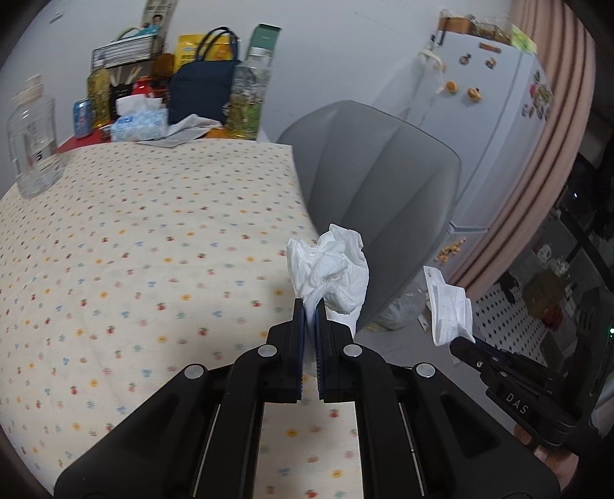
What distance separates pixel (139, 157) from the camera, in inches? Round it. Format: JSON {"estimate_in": 14}
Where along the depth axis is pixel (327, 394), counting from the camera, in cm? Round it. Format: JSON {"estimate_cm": 6}
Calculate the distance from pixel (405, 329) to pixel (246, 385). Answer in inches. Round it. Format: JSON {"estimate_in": 49}
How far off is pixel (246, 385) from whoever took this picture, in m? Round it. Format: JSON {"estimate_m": 0.06}
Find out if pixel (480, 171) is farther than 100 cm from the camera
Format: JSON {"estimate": false}
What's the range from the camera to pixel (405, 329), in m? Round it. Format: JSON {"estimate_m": 1.11}
